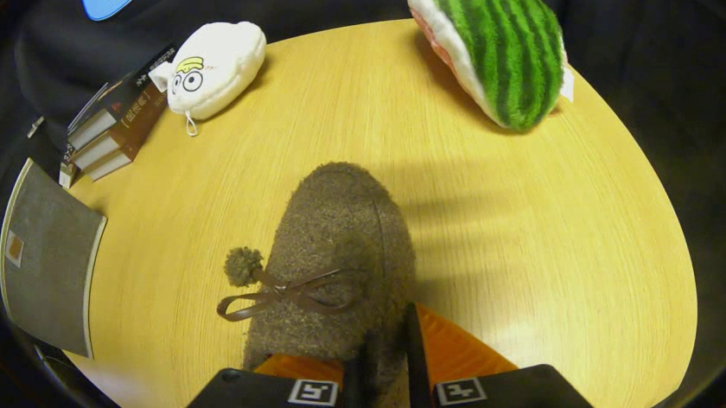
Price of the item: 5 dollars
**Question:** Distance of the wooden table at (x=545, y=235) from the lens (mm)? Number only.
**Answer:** 171

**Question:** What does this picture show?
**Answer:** A gripper holds a fuzzy brown shoe over a wooden table, with a white plush item, a watermelon-patterned plush, some books and a grey curved object around it.

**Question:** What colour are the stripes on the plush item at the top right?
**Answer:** The stripes are dark green.

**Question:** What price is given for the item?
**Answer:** 5 dollars

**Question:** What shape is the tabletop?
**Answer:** The tabletop looks rounded.

